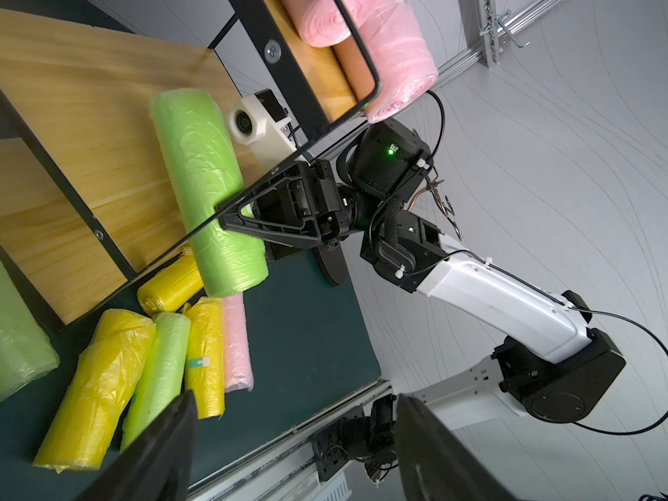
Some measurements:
Prompt: Robot, how far forward along the approach axis is the outer pink roll seen at (237,355) from your fingertips?
Response: Approximately 23.7 centimetres.

Prompt: Please estimate the fingertips' distance from the yellow roll seen at (111,361).
Response: Looks like 26.9 centimetres.

Prompt: Is the gripper more to the left than the outer pink roll seen at (237,355) is?
Response: no

